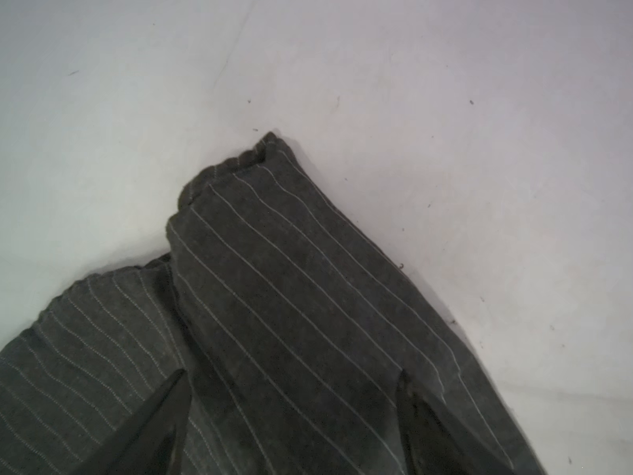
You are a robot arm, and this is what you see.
Query: In this picture, how far from the camera is the spot at <392, 216>? Measure in mm.
Result: Around 136 mm.
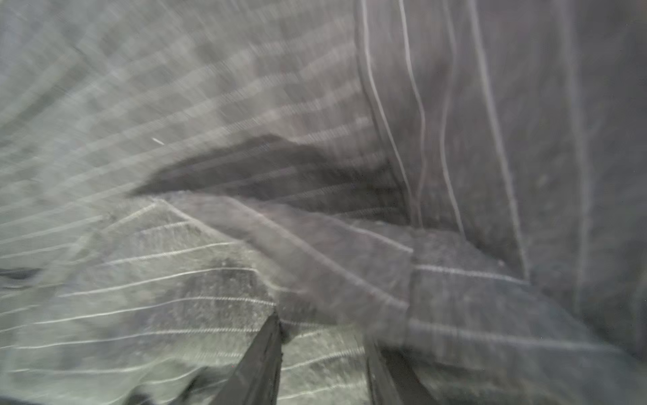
Query: In this picture, how far from the camera is the spot at <106, 107>? Measure in mm.
Result: Around 127 mm.
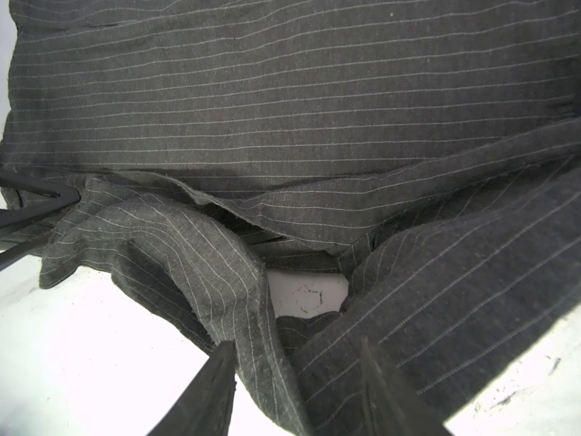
Query: In this picture, how far from the camera is the spot at <489, 18>? Measure in mm.
Result: Around 166 mm.
